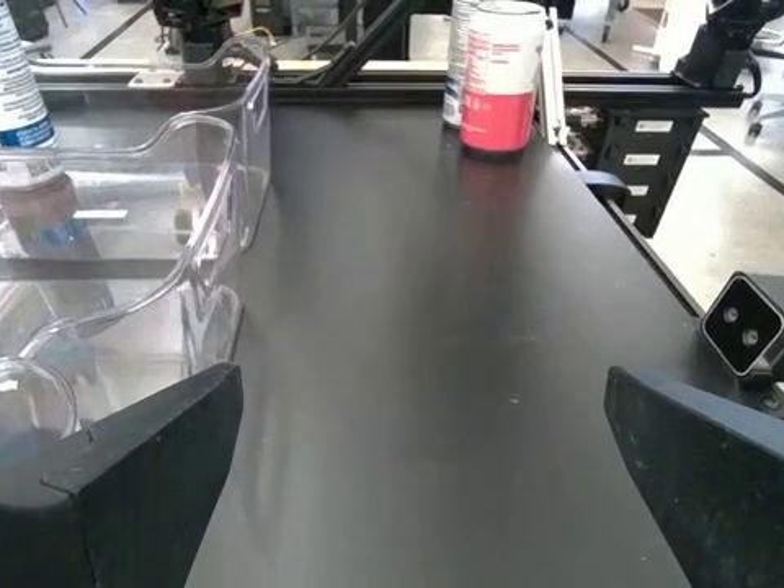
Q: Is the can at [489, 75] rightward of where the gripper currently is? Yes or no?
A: yes
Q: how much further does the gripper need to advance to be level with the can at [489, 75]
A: 40.9cm
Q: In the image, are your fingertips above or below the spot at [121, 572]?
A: above
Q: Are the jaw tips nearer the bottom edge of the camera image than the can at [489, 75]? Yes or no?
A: yes
